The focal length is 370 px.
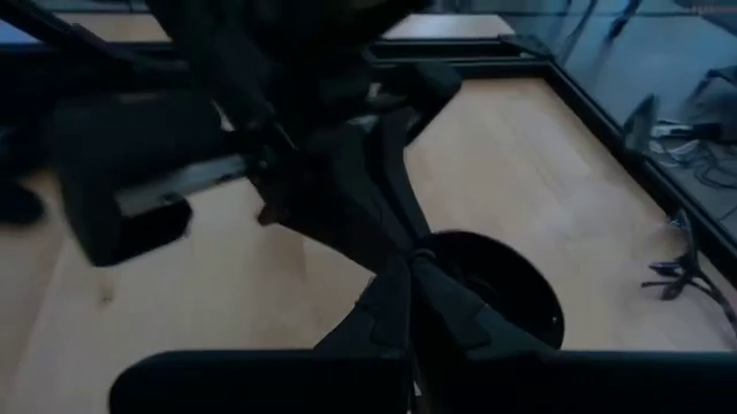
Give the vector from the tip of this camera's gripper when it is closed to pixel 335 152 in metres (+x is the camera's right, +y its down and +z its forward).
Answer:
(-0.024, -0.039, 0.027)

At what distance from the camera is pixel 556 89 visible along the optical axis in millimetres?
472

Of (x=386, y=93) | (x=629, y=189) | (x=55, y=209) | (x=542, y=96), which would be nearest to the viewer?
(x=386, y=93)

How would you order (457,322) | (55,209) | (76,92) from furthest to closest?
1. (76,92)
2. (55,209)
3. (457,322)

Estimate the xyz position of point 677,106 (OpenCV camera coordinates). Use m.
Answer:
(1.705, -0.571, 2.071)

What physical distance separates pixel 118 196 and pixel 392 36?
0.469 metres

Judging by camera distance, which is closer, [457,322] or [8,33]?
[457,322]

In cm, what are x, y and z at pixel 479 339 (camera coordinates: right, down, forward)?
(1.7, 2.1, 6.1)

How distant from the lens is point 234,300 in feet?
0.841

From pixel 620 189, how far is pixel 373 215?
1.100 ft

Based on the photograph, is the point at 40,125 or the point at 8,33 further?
the point at 8,33

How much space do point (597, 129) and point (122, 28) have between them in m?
0.577

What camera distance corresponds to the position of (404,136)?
0.161 meters

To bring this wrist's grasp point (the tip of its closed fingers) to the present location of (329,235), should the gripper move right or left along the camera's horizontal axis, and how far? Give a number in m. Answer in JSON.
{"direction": "left", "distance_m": 0.028}

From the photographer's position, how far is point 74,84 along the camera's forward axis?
0.341m

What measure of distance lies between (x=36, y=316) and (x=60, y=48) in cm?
25.2

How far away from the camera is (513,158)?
0.383 meters

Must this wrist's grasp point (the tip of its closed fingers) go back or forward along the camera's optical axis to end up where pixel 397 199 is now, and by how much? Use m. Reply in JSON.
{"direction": "forward", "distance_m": 0.041}

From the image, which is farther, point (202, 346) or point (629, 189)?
point (629, 189)

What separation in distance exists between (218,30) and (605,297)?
0.312 m

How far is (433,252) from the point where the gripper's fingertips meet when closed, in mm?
42

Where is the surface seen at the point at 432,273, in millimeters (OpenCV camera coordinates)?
(15, 16, 92)

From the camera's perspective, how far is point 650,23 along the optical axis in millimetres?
2788

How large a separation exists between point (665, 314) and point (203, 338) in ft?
1.099

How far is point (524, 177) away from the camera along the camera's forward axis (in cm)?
36.7

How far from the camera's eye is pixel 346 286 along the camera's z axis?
272mm

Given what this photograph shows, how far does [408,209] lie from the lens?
0.151 m
